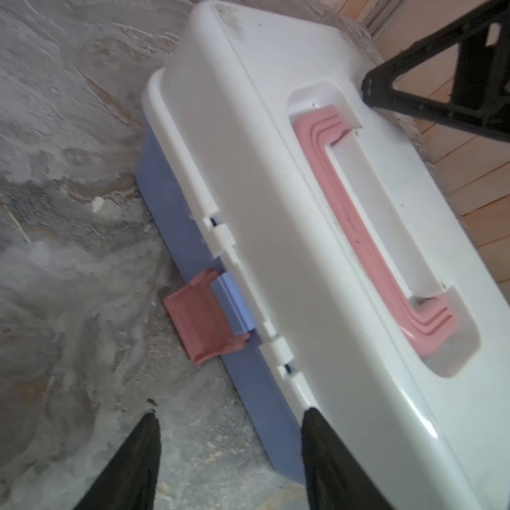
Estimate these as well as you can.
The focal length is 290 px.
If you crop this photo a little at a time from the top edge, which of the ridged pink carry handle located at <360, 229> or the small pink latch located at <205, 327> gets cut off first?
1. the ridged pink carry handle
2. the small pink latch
1
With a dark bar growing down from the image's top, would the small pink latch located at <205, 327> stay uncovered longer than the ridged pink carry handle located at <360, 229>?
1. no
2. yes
2
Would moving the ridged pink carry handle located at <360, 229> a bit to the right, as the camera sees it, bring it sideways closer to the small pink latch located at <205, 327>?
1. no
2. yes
1
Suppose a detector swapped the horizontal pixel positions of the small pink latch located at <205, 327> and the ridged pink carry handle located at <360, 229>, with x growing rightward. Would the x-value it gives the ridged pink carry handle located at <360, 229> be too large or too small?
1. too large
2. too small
2
